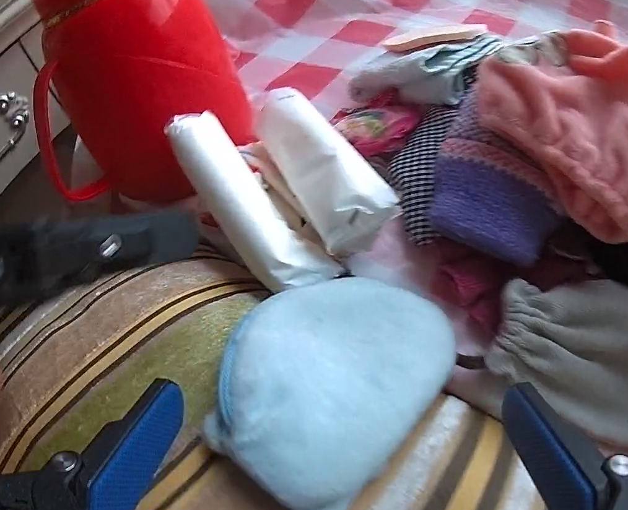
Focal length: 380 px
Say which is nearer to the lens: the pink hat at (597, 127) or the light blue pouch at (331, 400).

light blue pouch

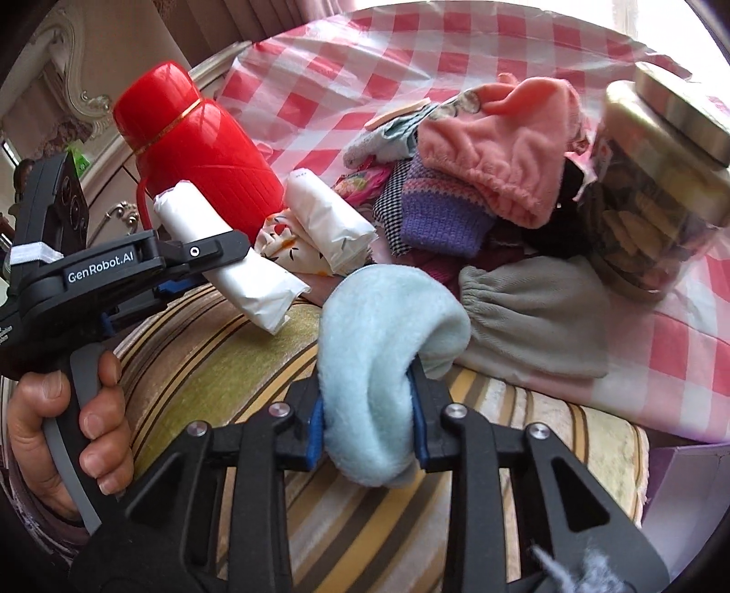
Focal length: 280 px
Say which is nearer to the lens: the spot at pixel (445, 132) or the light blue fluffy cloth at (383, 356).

light blue fluffy cloth at (383, 356)

